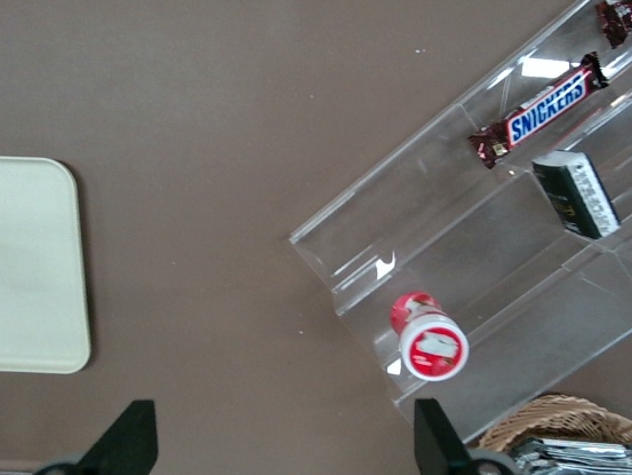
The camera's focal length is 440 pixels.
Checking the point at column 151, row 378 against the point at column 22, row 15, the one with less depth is the point at column 22, row 15.
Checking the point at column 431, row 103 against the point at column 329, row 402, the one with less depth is the point at column 431, row 103.
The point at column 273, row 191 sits five hundred eight millimetres from the camera.
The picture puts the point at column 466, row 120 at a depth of four hundred eighty-nine millimetres.
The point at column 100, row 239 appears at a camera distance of five hundred twenty-one millimetres.
